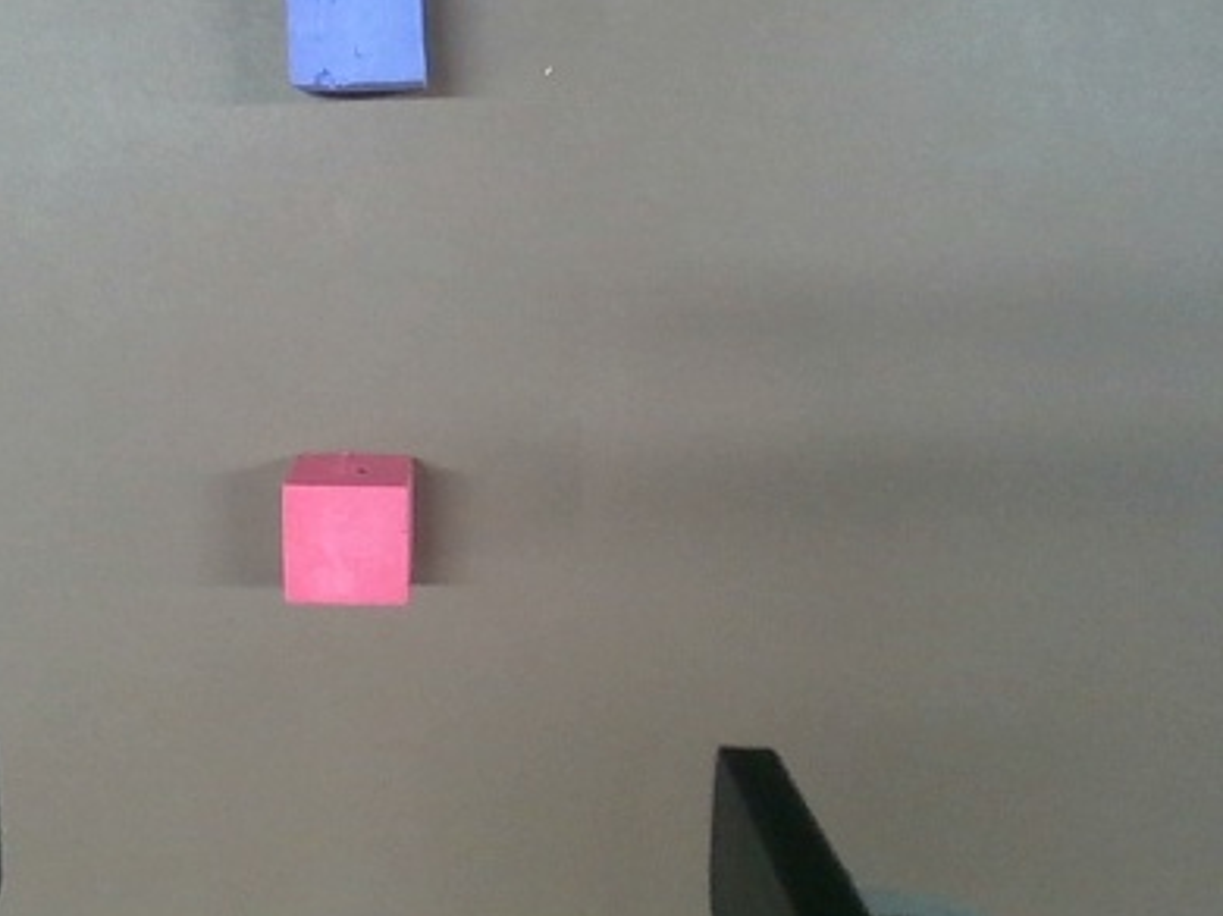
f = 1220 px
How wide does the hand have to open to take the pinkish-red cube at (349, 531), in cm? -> 6.4 cm
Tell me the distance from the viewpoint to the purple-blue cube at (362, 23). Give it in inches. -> 21.3 in
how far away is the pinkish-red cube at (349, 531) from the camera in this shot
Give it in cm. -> 58.0 cm
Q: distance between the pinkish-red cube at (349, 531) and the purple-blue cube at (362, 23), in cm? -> 23.5 cm
